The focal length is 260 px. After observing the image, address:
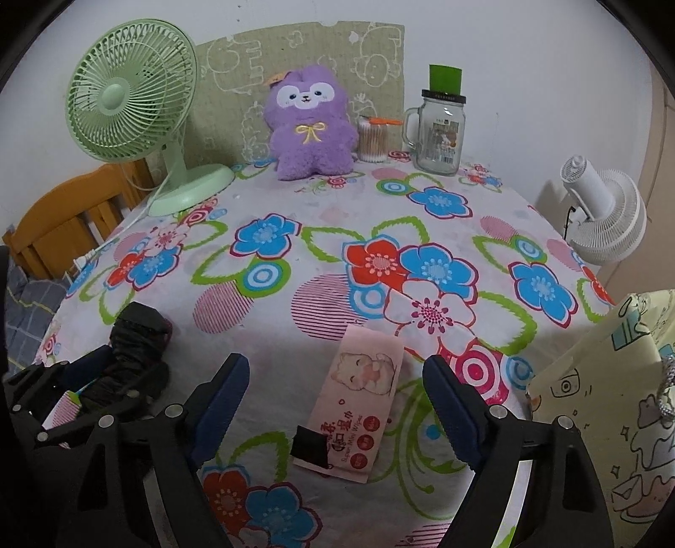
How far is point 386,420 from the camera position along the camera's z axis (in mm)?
122

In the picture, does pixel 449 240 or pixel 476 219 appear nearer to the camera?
pixel 449 240

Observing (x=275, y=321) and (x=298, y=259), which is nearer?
(x=275, y=321)

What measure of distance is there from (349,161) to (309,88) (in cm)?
14.3

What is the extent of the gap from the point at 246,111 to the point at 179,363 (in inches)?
18.11

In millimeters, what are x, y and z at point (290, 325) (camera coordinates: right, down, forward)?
(-31, 26, 179)

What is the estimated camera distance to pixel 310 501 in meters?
0.099

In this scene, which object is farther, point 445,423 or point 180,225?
point 180,225

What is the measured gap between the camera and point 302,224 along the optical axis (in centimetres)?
27.1

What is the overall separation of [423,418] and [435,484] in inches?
1.61

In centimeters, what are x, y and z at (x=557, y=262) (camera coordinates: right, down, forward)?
(25.2, -3.0, 21.4)

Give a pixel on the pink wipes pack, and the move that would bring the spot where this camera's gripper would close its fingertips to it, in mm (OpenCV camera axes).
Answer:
(363, 405), offset (14, 26, -1)

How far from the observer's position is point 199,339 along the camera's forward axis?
0.566 feet

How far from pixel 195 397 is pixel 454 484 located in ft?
0.433

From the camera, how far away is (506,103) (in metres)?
0.369

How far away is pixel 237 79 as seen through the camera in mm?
338

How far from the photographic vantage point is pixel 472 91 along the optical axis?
0.364 meters

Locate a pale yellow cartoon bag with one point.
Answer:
[612,422]

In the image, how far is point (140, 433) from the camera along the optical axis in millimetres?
54
